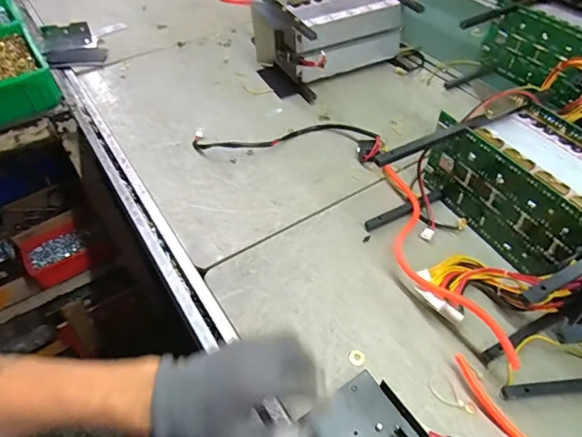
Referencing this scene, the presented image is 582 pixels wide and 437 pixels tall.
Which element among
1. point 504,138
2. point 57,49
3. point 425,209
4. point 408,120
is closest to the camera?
point 504,138

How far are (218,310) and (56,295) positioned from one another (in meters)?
0.69

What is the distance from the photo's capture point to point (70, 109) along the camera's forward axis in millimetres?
814

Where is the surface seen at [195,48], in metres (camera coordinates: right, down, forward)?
(-0.216, -0.383, 0.988)

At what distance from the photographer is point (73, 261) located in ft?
3.34

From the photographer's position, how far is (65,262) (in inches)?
39.96

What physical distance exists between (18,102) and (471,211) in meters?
0.78

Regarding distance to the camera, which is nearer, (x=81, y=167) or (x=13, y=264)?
(x=81, y=167)

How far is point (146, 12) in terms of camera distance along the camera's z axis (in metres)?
1.14

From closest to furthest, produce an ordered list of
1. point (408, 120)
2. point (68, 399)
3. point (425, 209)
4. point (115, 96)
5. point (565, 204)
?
point (68, 399) < point (565, 204) < point (425, 209) < point (408, 120) < point (115, 96)

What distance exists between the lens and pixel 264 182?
68.6 centimetres

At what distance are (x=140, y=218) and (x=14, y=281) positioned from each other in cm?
61.1

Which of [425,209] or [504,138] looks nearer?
[504,138]

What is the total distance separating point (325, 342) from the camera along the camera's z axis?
498mm

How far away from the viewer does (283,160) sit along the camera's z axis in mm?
718

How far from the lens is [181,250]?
23.59 inches

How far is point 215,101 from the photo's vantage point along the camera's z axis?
819 mm

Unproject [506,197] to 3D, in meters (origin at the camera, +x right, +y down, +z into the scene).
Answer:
(0.262, -0.026, 0.533)

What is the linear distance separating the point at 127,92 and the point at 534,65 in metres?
0.78

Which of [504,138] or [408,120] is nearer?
[504,138]

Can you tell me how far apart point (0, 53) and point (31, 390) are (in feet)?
2.45

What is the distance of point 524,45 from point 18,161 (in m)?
1.19

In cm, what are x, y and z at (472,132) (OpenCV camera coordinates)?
(22.3, -10.5, 53.8)
